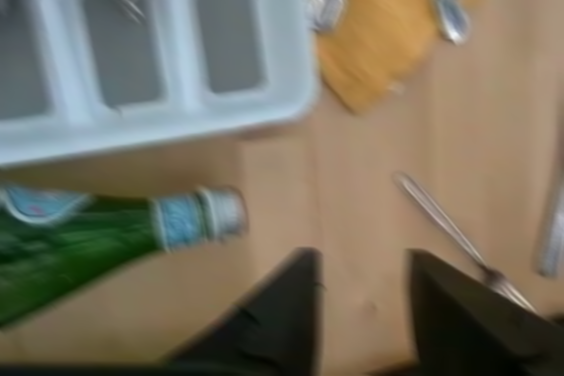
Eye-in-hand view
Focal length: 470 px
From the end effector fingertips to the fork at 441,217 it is 26.0 cm.
